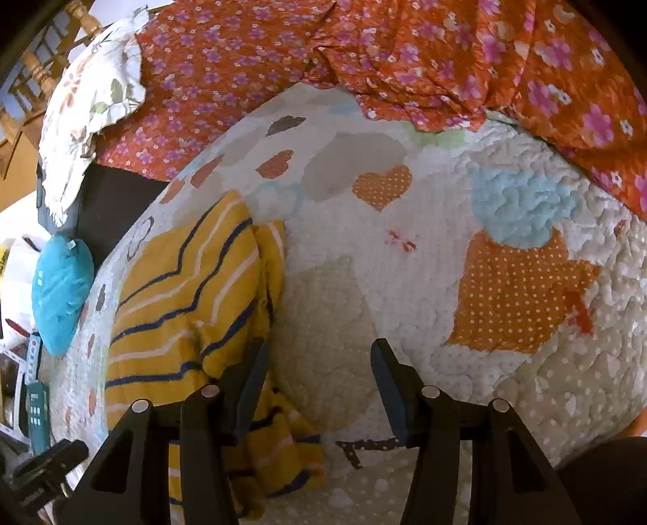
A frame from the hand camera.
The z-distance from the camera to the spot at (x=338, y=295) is 166 millimeters.
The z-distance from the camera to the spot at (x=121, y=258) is 435 millimeters.
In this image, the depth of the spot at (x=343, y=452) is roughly 111 millimeters.
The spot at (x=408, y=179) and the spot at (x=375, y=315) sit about 121 millimeters from each other.
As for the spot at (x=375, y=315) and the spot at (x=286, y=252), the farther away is the spot at (x=286, y=252).
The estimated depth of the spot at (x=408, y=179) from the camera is 188 millimeters.
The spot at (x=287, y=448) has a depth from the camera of 104 millimeters.
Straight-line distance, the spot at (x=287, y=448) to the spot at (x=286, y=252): 155 millimeters.
